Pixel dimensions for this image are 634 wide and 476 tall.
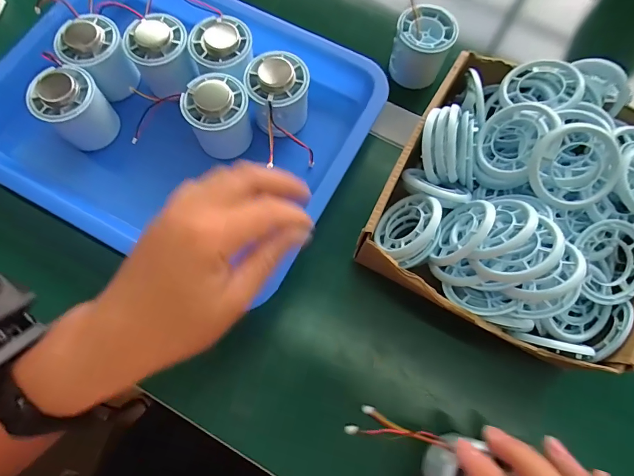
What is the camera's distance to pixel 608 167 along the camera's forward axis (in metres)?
0.262

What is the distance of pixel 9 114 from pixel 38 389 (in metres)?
0.284

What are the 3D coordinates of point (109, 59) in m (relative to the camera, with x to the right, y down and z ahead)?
(-0.183, -0.157, 0.336)

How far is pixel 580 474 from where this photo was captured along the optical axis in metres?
0.223

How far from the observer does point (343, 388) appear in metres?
0.306

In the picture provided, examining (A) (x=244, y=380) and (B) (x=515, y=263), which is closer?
(B) (x=515, y=263)

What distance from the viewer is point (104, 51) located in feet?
1.080

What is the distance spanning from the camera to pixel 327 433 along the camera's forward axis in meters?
0.294

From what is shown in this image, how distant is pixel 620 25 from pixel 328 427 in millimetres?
1021

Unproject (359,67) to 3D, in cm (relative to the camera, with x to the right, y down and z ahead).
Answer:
(3.9, -15.7, 35.6)

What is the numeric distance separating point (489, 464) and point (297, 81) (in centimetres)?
30.7

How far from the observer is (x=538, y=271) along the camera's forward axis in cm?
23.9

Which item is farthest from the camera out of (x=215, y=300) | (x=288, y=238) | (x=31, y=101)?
(x=31, y=101)

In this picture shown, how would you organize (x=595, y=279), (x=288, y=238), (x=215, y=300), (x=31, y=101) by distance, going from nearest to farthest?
1. (x=215, y=300)
2. (x=288, y=238)
3. (x=595, y=279)
4. (x=31, y=101)

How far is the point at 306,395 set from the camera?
0.305m

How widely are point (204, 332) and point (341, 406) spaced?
0.486ft

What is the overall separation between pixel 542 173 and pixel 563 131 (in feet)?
0.097

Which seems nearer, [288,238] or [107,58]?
[288,238]

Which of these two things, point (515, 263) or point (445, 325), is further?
point (445, 325)

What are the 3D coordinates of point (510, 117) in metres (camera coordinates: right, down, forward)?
(0.145, -0.090, 0.291)

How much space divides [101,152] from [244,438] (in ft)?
0.959

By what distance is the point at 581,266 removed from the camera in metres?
0.245

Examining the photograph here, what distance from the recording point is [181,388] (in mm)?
282
